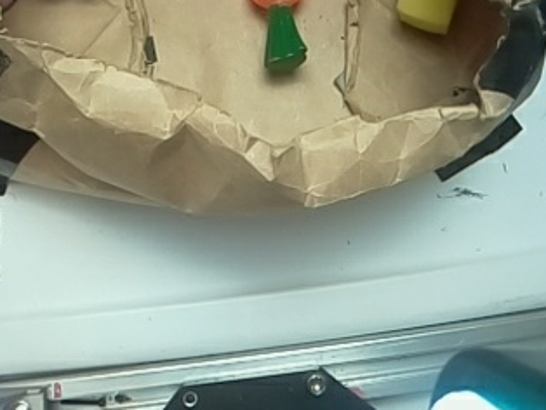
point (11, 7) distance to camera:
27.8 cm
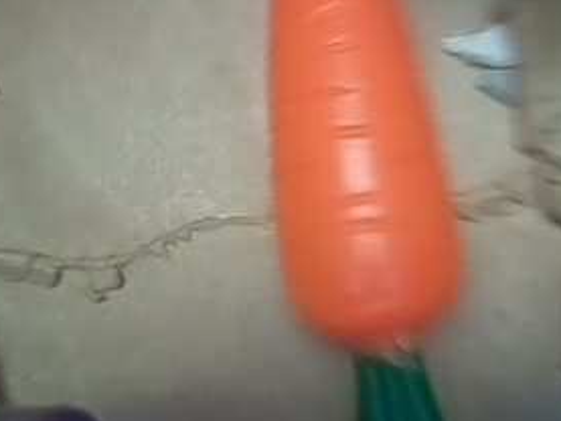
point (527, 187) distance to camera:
11.8 cm
